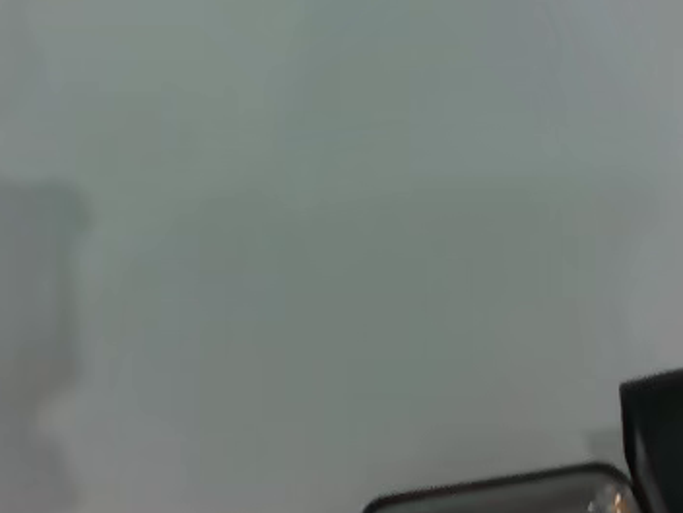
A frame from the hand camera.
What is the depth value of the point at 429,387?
Depth: 29.3 cm.

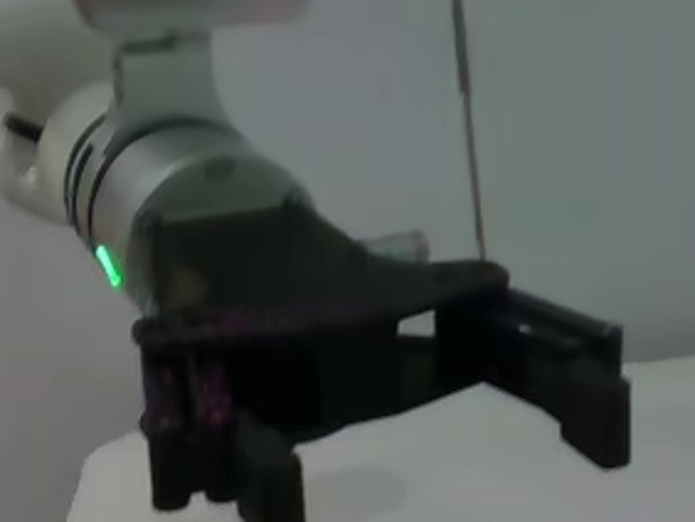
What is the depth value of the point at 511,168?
Depth: 82.8 cm.

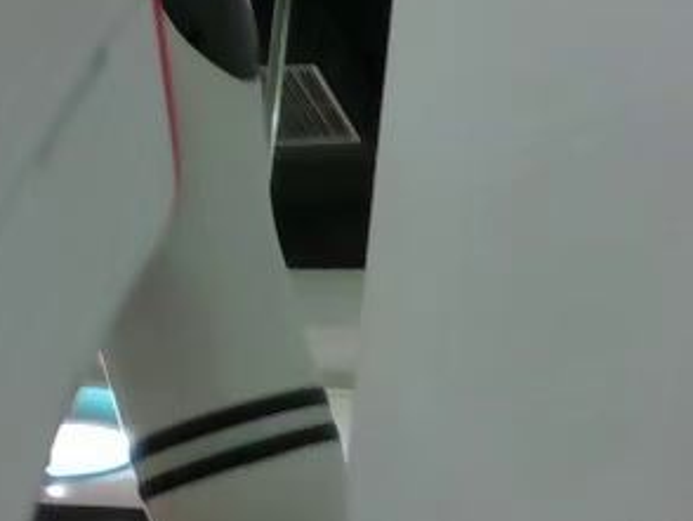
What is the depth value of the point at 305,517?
Depth: 43.6 cm.

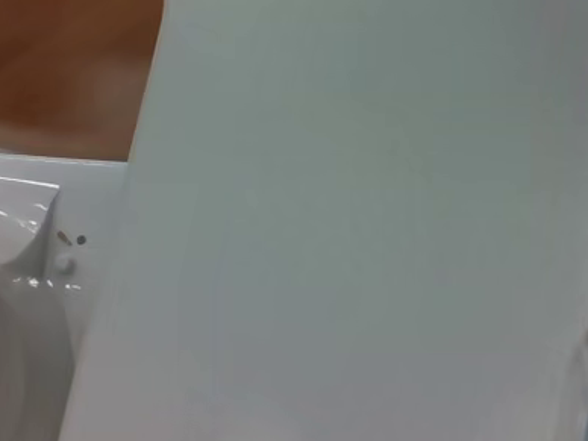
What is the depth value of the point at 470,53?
Depth: 23.1 cm.

